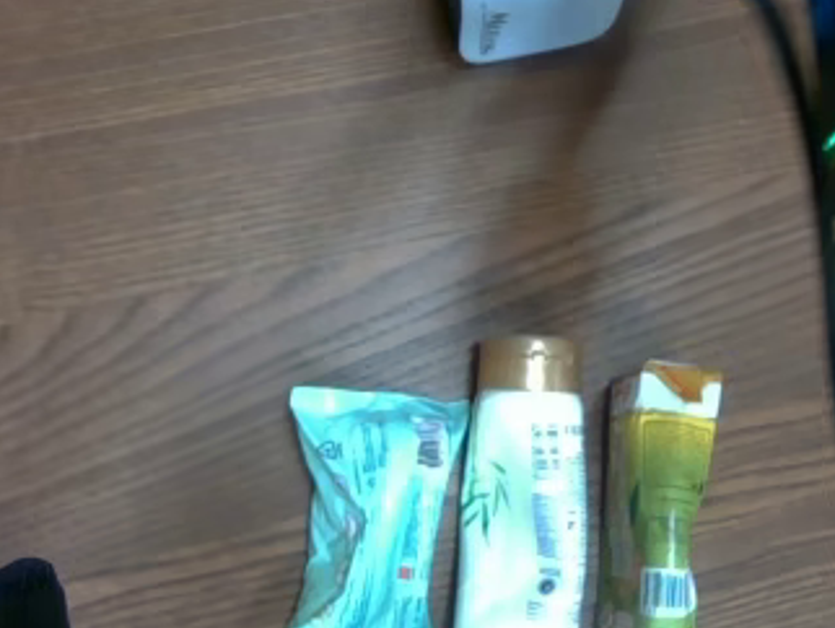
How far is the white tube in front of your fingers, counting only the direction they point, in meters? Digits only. 0.213
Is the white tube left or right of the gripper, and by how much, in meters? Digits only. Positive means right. 0.012
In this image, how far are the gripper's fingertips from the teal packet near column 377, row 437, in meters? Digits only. 0.295
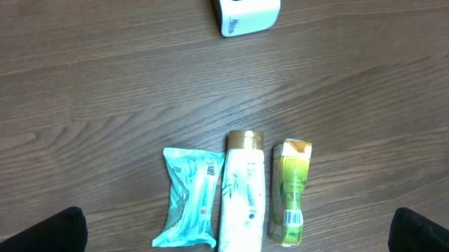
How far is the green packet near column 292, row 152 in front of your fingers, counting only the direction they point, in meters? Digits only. 0.251
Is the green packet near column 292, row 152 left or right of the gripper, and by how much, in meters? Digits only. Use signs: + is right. 0.076
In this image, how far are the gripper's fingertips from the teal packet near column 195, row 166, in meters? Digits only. 0.293
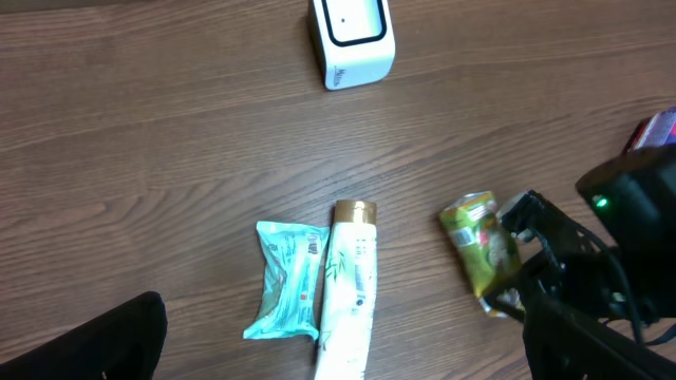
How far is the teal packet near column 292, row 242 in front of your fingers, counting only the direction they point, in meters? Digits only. 0.246
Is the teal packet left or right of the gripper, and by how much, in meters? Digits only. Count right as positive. -0.053
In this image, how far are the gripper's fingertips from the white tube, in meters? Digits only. 0.278
